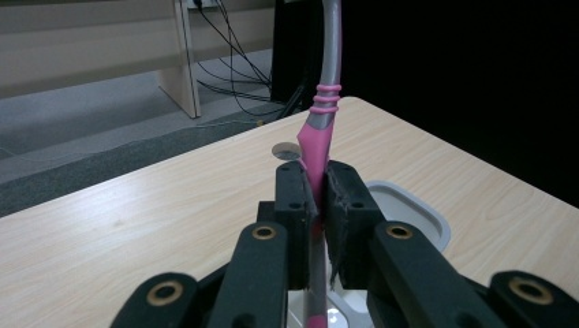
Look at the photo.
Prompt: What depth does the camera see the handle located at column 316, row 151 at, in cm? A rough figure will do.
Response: 10 centimeters.

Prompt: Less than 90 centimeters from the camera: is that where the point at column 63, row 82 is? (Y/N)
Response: N.

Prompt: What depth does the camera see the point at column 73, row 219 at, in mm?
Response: 341 millimeters.

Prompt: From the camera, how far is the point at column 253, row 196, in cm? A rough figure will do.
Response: 39 centimeters.

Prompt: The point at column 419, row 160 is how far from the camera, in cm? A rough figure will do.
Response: 47 centimeters.

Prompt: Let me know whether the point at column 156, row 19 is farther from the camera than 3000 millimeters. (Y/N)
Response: N.

